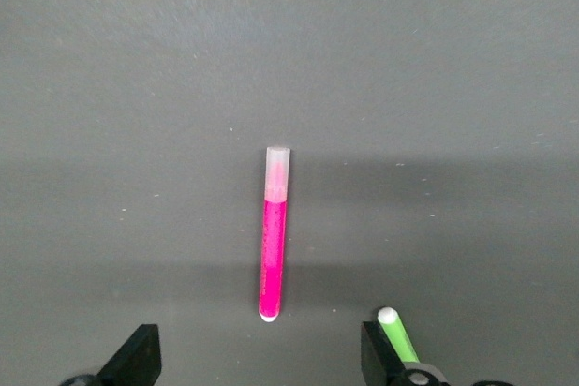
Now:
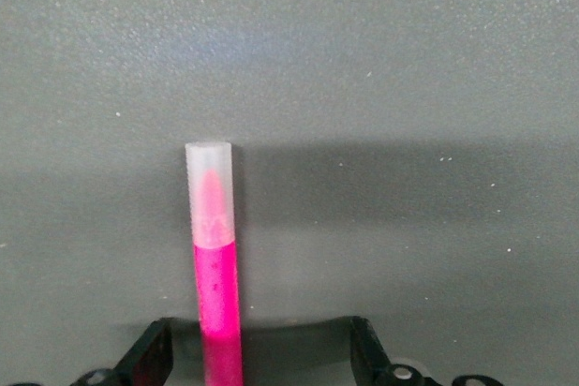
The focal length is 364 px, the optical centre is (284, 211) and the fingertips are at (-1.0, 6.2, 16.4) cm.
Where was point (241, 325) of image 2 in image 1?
[284, 258]
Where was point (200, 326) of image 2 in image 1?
[262, 250]
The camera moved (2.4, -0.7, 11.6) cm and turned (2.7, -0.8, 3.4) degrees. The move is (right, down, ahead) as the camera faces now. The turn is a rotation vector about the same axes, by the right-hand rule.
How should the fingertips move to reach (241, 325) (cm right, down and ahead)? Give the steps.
Match in image 1: (284, 258)
Lens distortion: small
Without the rotation = (284, 258) rotated by (-2.7, 0.8, -3.4) degrees = (292, 275)
Disparity in x = 292 - 241 = 51 px
Pixels from centre = 292 - 284 = 8 px
Depth = (focal length * move right - pixels from centre * move ahead) / disparity = (364 * 2.4 - 8 * 11.6) / 51 = (873.6 - 92.8) / 51 = 780.8 / 51 = 15.3 cm
Right of the camera = (x - centre x) * depth / focal length = (241 - 284) * 15.3 / 364 = -1.8 cm
Down from the camera = (y - centre y) * depth / focal length = (325 - 211) * 15.3 / 364 = 4.8 cm
Offset = (right, down, depth) - fingertips = (-1.8, 4.8, 15.3) - (-1.0, 6.2, 16.4) = (-0.8, -1.4, -1.1) cm
Between the fingers? maybe
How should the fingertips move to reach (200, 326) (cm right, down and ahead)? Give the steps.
Match in image 1: (262, 250)
Lens distortion: small
Without the rotation = (262, 250) rotated by (-2.7, 0.8, -3.4) degrees = (270, 269)
Disparity in x = 270 - 200 = 70 px
Pixels from centre = 270 - 284 = -14 px
Depth = (focal length * move right - pixels from centre * move ahead) / disparity = (364 * 2.4 - (-14) * 11.6) / 70 = (873.6 - (-162.4)) / 70 = 1036 / 70 = 14.8 cm
Right of the camera = (x - centre x) * depth / focal length = (200 - 284) * 14.8 / 364 = -3.4 cm
Down from the camera = (y - centre y) * depth / focal length = (326 - 211) * 14.8 / 364 = 4.7 cm
Offset = (right, down, depth) - fingertips = (-3.4, 4.7, 14.8) - (-1.0, 6.2, 16.4) = (-2.4, -1.5, -1.6) cm
Between the fingers? maybe
